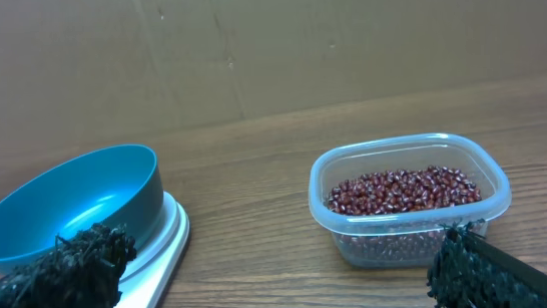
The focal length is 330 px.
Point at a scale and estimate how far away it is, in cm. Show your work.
Location: (145, 277)
Edge pixels: (139, 249), (174, 267)
Apparent size = √((174 − 139)² + (267 − 249)²) = 39 px
Physical size ≈ 3.8 cm
Distance = focal length × physical size ÷ apparent size = 330 × 3.8 ÷ 39 = 32.2 cm
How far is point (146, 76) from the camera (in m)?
0.631
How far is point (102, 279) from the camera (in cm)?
8.3
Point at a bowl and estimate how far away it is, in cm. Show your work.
Location: (393, 240)
Edge pixels: (311, 213), (510, 188)
Apparent size = √((510 − 311)² + (213 − 188)²) = 201 px
Physical size ≈ 15.0 cm
Distance = focal length × physical size ÷ apparent size = 330 × 15.0 ÷ 201 = 24.6 cm
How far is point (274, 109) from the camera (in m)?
0.638
